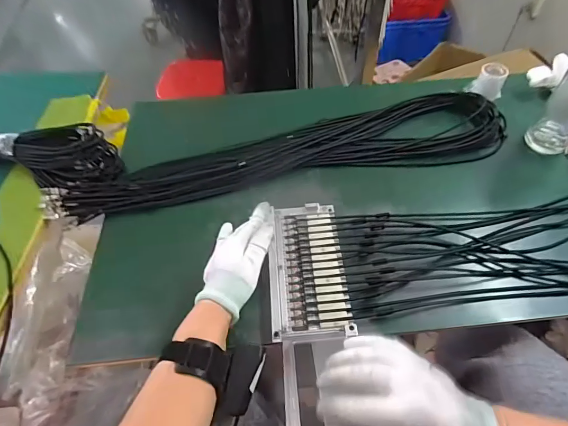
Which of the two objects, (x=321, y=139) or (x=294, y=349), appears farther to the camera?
(x=321, y=139)

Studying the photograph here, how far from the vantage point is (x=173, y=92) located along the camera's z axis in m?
1.359

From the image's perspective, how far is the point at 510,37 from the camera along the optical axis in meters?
1.579

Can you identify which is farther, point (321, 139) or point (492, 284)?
point (321, 139)

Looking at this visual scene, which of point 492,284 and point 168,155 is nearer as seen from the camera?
point 492,284

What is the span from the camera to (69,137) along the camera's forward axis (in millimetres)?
608

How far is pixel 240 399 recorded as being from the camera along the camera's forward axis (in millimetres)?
346

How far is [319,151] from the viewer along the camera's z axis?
0.604 meters

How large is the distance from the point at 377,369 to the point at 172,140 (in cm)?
52.3

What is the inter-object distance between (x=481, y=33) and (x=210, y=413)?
2.078 m

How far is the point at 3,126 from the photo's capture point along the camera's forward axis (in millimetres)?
1076

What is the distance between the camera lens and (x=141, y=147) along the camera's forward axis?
24.73 inches

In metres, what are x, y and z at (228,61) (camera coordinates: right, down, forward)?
(-0.166, -0.456, 1.126)

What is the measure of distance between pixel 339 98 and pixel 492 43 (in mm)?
1430

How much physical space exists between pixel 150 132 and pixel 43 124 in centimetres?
19.1

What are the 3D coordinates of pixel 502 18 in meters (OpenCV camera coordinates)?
(0.971, -0.856, 1.615)

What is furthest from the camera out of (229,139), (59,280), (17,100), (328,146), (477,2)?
(477,2)

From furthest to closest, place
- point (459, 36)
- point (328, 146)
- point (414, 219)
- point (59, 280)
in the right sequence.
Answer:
point (459, 36) → point (59, 280) → point (328, 146) → point (414, 219)

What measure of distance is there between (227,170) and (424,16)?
1918 mm

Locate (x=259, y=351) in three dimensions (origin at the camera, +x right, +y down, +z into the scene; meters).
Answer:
(-0.025, 0.146, 0.362)

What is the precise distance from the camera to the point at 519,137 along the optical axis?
608 millimetres

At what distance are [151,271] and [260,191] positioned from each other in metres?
0.219

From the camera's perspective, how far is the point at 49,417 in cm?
65.0
